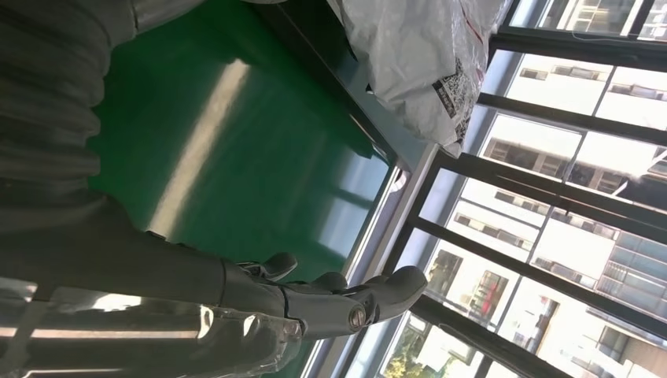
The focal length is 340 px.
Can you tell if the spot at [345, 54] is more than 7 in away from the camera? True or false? true
